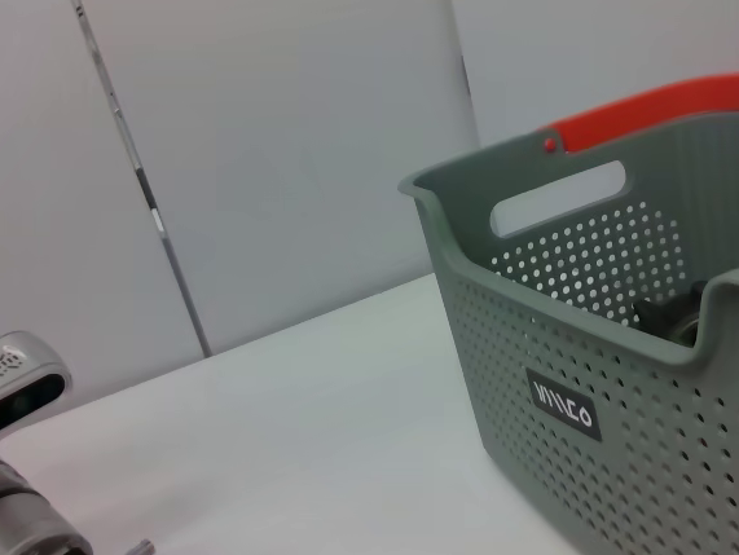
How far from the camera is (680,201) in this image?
566mm

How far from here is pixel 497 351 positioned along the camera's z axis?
0.425 meters

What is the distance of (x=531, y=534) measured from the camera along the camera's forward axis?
1.493 ft

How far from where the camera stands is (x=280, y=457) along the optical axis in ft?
2.035

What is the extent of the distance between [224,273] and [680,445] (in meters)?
0.638

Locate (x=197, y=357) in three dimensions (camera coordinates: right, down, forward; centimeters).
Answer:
(-19.1, 8.9, 88.0)

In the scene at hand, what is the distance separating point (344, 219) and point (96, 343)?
29.9 cm

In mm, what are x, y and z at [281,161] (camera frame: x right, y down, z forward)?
(-95, -127, 854)

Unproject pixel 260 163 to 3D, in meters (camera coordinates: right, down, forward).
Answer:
(-0.117, -0.123, 0.848)

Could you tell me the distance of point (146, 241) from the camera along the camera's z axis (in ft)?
2.730

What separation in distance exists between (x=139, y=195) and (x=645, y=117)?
0.508 m

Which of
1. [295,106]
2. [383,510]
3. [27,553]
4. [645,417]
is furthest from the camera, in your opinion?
[295,106]

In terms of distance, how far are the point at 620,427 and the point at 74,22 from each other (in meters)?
0.653

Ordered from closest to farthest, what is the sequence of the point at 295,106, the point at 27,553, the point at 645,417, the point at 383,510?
the point at 645,417 → the point at 27,553 → the point at 383,510 → the point at 295,106

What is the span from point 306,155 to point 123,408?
325 mm

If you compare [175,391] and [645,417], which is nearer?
[645,417]

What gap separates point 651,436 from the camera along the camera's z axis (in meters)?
0.310

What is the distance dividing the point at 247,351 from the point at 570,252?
41.3 centimetres

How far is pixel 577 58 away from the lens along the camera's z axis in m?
0.706

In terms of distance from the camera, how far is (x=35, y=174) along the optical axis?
2.568 feet

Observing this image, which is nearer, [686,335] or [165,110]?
[686,335]

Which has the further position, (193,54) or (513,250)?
(193,54)

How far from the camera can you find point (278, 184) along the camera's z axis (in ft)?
2.821
